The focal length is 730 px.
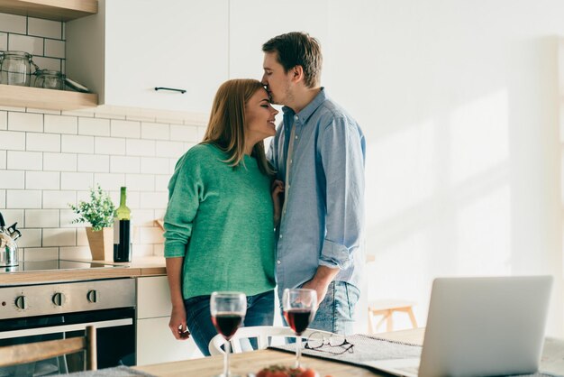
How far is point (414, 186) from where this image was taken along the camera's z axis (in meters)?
4.95

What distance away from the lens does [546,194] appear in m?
5.47

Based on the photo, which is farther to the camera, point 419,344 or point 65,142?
point 65,142

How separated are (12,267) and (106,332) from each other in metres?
0.45

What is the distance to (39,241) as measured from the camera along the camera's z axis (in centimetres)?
330

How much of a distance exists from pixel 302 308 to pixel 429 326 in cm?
25

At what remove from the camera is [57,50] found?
342cm

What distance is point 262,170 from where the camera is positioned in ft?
8.69

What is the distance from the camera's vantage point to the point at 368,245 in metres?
4.75

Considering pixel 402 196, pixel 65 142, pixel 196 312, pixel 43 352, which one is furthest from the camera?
pixel 402 196

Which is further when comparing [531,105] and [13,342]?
[531,105]

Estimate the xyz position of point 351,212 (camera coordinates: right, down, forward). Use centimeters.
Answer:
(23, 8, 242)

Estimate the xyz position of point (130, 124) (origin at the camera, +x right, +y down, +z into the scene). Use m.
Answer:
(-0.74, -0.31, 3.56)

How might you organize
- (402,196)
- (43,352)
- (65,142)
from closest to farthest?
1. (43,352)
2. (65,142)
3. (402,196)

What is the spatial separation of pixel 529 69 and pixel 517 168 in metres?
0.74

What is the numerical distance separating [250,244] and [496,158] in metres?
3.30

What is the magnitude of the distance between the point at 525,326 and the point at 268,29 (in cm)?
235

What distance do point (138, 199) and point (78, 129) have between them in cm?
44

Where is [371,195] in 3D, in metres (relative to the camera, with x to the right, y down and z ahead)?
(0.58, 0.04, 4.76)

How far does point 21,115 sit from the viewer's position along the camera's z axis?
3.26 metres

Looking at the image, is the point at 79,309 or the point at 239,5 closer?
the point at 79,309

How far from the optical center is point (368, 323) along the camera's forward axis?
175 inches

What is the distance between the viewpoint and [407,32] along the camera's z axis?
16.1 feet
